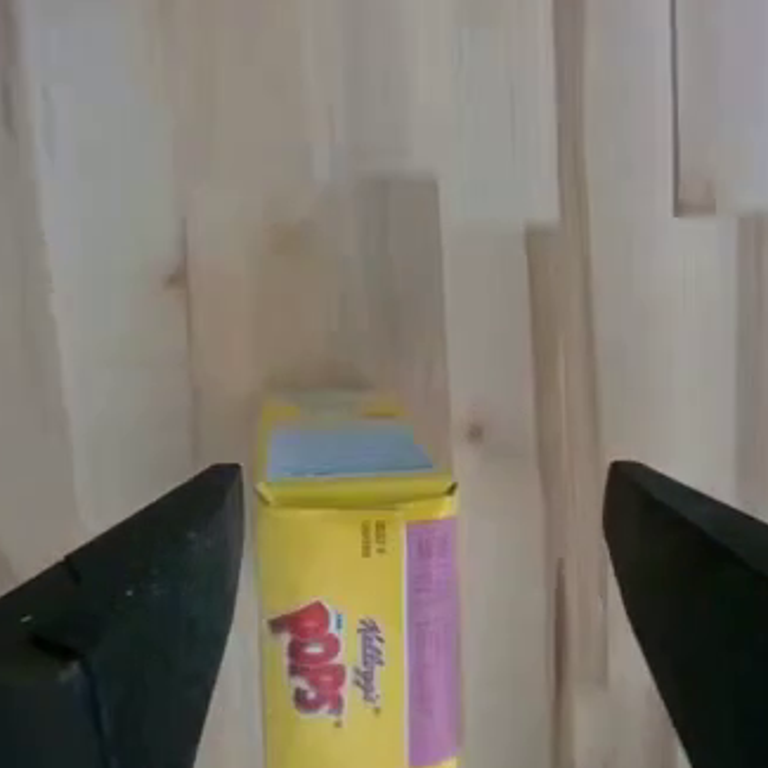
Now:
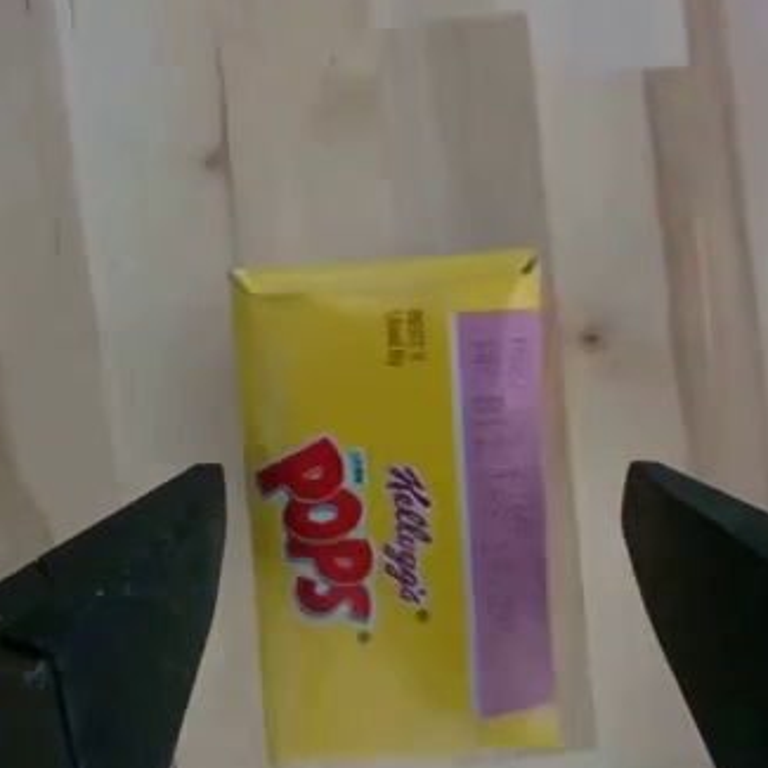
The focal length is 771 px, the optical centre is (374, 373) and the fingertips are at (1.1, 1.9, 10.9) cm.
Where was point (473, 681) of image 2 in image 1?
[406, 749]
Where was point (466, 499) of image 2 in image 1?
[407, 637]
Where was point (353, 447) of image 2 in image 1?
[336, 607]
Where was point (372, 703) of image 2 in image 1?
[341, 765]
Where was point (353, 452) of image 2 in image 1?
[336, 610]
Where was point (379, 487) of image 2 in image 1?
[352, 632]
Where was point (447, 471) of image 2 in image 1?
[396, 620]
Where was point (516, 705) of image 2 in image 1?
[431, 761]
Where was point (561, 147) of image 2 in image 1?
[459, 285]
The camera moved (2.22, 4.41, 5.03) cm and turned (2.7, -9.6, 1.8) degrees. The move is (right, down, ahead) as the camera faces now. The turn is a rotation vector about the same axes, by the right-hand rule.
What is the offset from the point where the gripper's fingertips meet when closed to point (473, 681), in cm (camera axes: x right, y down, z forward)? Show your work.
In image 1: (406, 749)
Lens distortion: small
With the camera's turn undone = (406, 749) rotated by (-2.7, 9.6, -1.8) degrees = (553, 801)
Shift in y = 801 - 681 = 120 px
Pixels from centre = 801 - 373 = 428 px
Depth = (focal length × move down - pixels from centre × move ahead) / shift = (771 × 4.41 - 428 × 5.03) / 120 = (3400.11 - 2152.84) / 120 = 1247.27 / 120 = 10.4 cm
Right of the camera = (x - centre x) × depth / focal length = (473 - 374) × 10.4 / 771 = 1.3 cm
Down from the camera = (y - centre y) × depth / focal length = (681 - 373) × 10.4 / 771 = 4.2 cm
Offset = (right, down, depth) - fingertips = (1.3, 4.2, 10.4) - (1.1, 1.9, 10.9) = (0.2, 2.3, -0.5) cm
Between the fingers? no
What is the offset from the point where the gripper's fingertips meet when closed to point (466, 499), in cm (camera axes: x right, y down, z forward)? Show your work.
In image 1: (407, 637)
Lens distortion: small
With the camera's turn undone = (407, 637) rotated by (-2.7, 9.6, -1.8) degrees = (550, 682)
Shift in y = 682 - 499 = 183 px
Pixels from centre = 682 - 373 = 309 px
Depth = (focal length × move down - pixels from centre × move ahead) / shift = (771 × 4.41 - 309 × 5.03) / 183 = (3400.11 - 1554.27) / 183 = 1845.84 / 183 = 10.1 cm
Right of the camera = (x - centre x) × depth / focal length = (466 - 374) × 10.1 / 771 = 1.2 cm
Down from the camera = (y - centre y) × depth / focal length = (499 - 373) × 10.1 / 771 = 1.7 cm
Offset = (right, down, depth) - fingertips = (1.2, 1.7, 10.1) - (1.1, 1.9, 10.9) = (0.1, -0.2, -0.8) cm
Between the fingers? yes
